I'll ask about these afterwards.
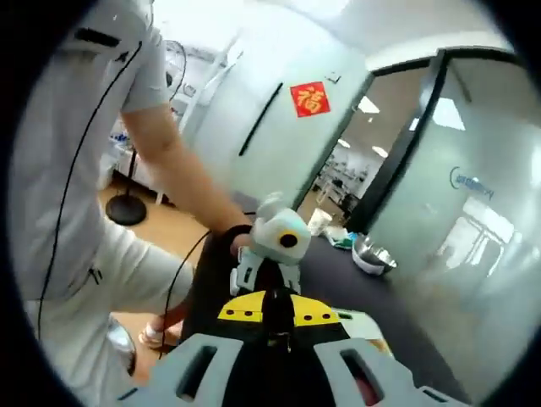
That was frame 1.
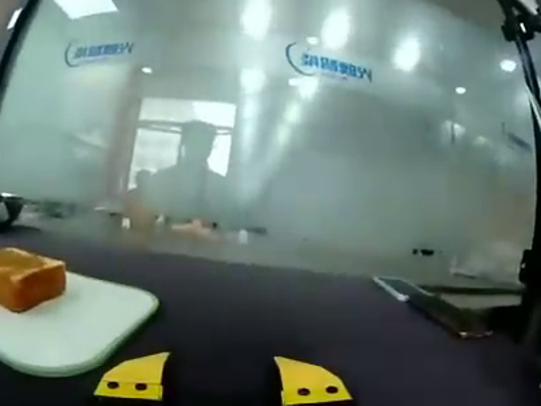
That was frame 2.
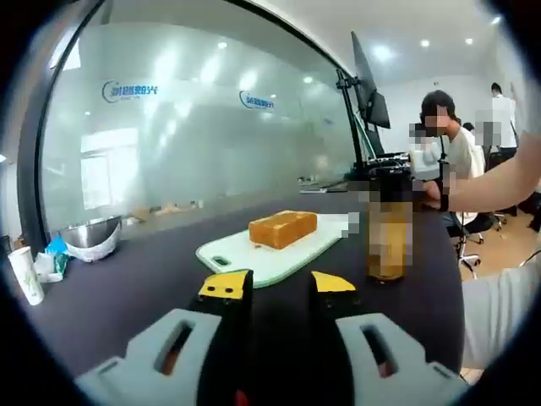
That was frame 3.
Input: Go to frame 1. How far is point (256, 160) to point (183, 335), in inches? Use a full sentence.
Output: The distance of point (256, 160) from point (183, 335) is about 66.1 inches.
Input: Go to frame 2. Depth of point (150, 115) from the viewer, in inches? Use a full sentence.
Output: The range from the camera to point (150, 115) is 25.5 inches.
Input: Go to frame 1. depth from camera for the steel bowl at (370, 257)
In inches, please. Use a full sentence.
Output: The distance between the lens and the steel bowl at (370, 257) is 21.1 inches.
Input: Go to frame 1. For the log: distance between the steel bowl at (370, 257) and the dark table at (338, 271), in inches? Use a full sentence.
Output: A string stretched from the steel bowl at (370, 257) to the dark table at (338, 271) would measure 5.7 inches.
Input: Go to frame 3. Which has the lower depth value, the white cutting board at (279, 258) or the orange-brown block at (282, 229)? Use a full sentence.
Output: In the depth comparison of the white cutting board at (279, 258) and the orange-brown block at (282, 229), the closer one is the white cutting board.
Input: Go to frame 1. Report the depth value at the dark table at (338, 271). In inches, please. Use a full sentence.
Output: The scene depth at the dark table at (338, 271) is 19.2 inches.
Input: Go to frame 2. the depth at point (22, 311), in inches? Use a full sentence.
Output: Looking through the camera, point (22, 311) is about 6.2 inches away.
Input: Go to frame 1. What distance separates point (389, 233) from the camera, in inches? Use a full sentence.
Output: In camera coordinates, point (389, 233) has a depth of 30.1 inches.
